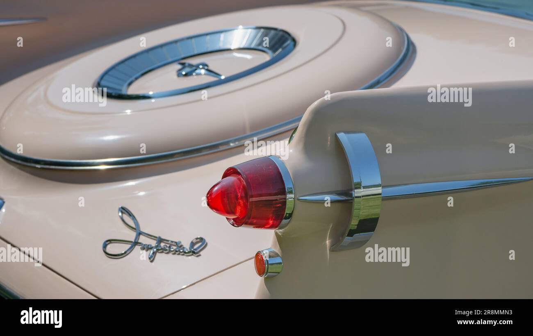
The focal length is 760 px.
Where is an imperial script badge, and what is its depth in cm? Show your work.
Position in the image: (149, 247)
Opposite edges: (105, 241), (204, 248)
Size in pixels = √((204 − 105)² + (248 − 241)²) = 99 px
Physical size ≈ 20.8 cm
Depth = focal length × physical size / size in pixels = 760 × 20.8 / 99 = 159.7 cm
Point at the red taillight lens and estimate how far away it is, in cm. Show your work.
Position in the image: (254, 194)
Opposite edges: (207, 200), (291, 188)
Size in pixels = √((291 − 207)² + (200 − 188)²) = 85 px
Physical size ≈ 13.0 cm
Depth = focal length × physical size / size in pixels = 760 × 13.0 / 85 = 116.2 cm
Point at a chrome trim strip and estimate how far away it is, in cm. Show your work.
Position in the image: (361, 189)
Opposite edges: (360, 246), (361, 133)
Size in pixels = √((361 − 360)² + (246 − 133)²) = 113 px
Physical size ≈ 17.2 cm
Depth = focal length × physical size / size in pixels = 760 × 17.2 / 113 = 115.7 cm
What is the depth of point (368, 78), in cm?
207.4
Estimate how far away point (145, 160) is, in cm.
183.8
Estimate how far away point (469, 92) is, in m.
1.25
